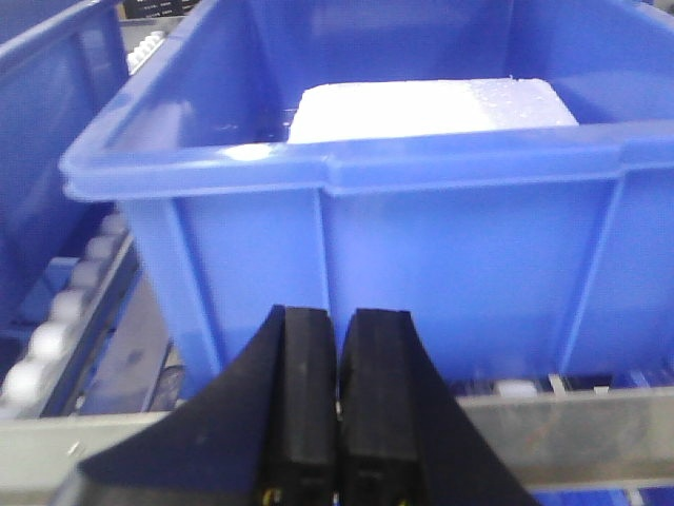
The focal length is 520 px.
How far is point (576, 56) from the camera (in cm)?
46.7
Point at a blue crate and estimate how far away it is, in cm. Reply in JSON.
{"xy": [522, 242], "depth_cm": 25.7}
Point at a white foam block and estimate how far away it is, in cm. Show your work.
Pixel: (344, 111)
Edges: (295, 115), (559, 98)
Span in the image = sqrt((559 - 295)^2 + (115 - 98)^2) = 265 px
Real span: about 24.3 cm
Depth = focal length * real span / span in the image = 520 * 24.3 / 265 = 47.7 cm
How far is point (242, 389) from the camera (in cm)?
8.5
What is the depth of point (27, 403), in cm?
33.5
